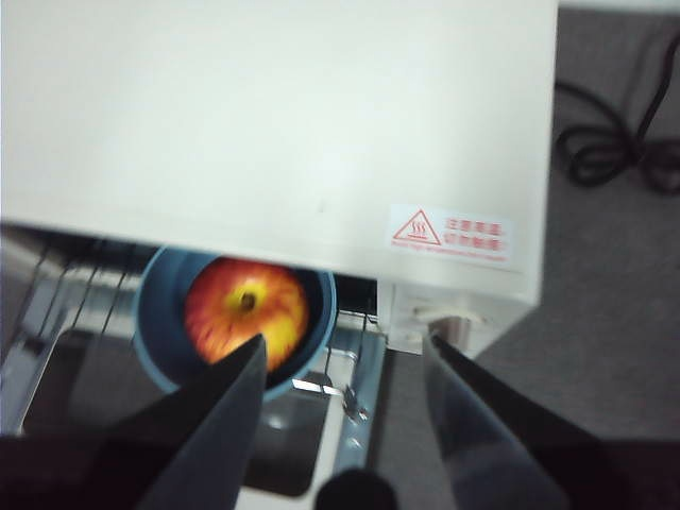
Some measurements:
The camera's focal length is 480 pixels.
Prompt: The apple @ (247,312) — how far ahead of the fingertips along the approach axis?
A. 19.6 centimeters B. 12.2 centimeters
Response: B. 12.2 centimeters

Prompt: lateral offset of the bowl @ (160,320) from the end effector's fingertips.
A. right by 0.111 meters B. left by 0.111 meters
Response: B. left by 0.111 meters

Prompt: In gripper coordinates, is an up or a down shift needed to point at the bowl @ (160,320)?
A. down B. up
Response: A. down

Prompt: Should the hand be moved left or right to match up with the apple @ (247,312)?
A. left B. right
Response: A. left

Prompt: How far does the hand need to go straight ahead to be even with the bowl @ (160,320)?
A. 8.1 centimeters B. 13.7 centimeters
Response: B. 13.7 centimeters

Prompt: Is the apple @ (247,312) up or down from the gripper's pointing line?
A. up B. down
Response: B. down

